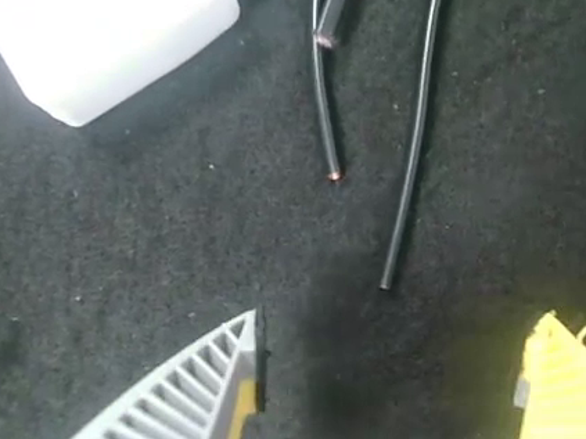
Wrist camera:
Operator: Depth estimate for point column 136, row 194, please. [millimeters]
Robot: Roughly 155 mm from the viewpoint.
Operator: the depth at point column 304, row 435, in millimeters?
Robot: Depth: 141 mm.
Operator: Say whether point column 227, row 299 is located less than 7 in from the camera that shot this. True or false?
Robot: True
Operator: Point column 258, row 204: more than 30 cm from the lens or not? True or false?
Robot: False
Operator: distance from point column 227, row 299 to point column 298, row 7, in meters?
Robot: It's about 0.073 m.
